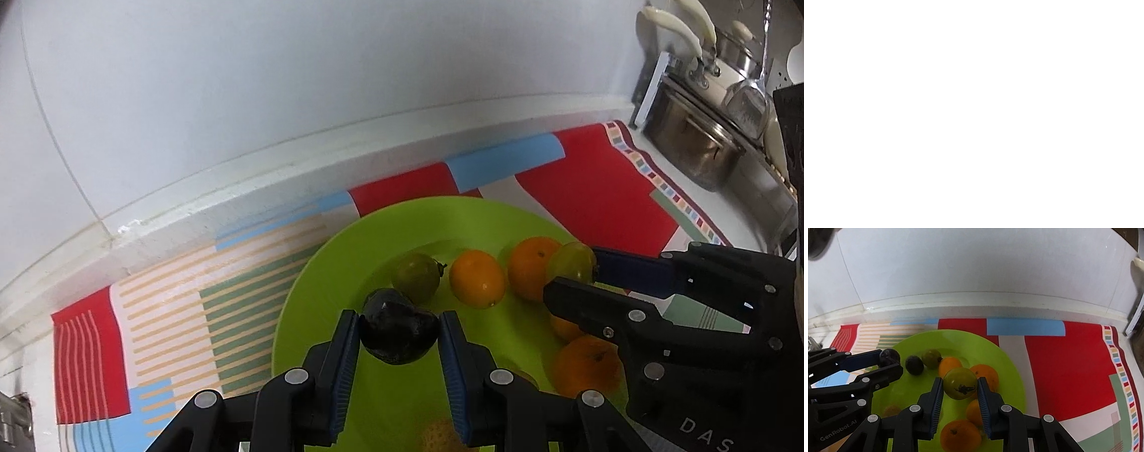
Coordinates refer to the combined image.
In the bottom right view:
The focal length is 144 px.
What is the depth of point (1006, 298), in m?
0.231
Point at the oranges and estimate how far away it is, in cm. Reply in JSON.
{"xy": [960, 437], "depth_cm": 10.7}
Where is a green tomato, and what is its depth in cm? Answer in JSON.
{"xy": [960, 383], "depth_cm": 10.6}
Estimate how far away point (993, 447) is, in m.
0.115
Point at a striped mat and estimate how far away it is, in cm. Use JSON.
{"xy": [1063, 369], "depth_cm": 17.9}
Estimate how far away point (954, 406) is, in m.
0.162
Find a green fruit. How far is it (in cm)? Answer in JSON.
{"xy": [931, 358], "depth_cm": 18.9}
